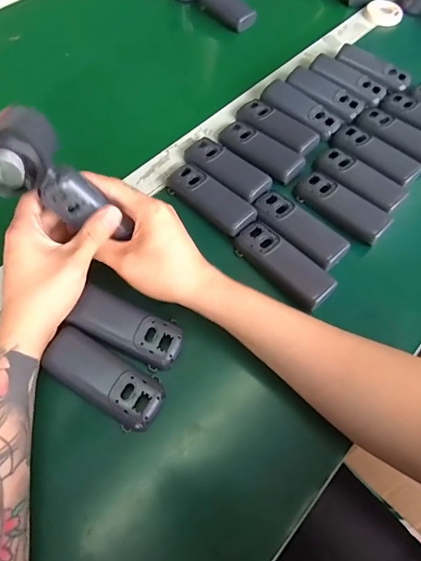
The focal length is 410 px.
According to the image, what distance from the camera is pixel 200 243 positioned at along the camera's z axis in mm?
447

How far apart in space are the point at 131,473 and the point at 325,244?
479 mm

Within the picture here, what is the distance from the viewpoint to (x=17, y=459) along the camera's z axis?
291 millimetres

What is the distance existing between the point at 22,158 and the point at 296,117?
1.114 ft

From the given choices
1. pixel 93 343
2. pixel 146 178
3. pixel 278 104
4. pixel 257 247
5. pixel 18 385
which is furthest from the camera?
pixel 278 104

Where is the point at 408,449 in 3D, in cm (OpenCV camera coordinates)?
(14.1, 11.9, 31.9)

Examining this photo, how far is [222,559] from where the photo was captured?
0.662 meters

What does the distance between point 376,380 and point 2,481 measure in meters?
0.270

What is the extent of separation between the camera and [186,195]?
1.440 ft

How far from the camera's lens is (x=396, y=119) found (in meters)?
0.510

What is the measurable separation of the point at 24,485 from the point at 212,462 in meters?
0.447

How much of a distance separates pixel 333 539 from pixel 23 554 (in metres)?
0.353

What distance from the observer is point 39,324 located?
32.0cm

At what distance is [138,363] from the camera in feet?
1.191

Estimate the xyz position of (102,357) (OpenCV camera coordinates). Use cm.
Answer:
(-9.4, 6.5, 35.8)

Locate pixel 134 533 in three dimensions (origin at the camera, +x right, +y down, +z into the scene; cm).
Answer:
(-11.5, 37.2, 64.4)

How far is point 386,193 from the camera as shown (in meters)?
0.454

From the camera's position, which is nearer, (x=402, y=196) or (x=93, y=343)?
(x=93, y=343)

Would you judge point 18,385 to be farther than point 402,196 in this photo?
No

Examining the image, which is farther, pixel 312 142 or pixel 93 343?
pixel 312 142

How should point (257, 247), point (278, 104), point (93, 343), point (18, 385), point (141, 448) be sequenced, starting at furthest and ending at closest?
point (141, 448) → point (278, 104) → point (257, 247) → point (93, 343) → point (18, 385)

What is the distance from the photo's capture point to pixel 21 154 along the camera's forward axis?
0.290 metres

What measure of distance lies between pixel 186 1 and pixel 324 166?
0.391 metres
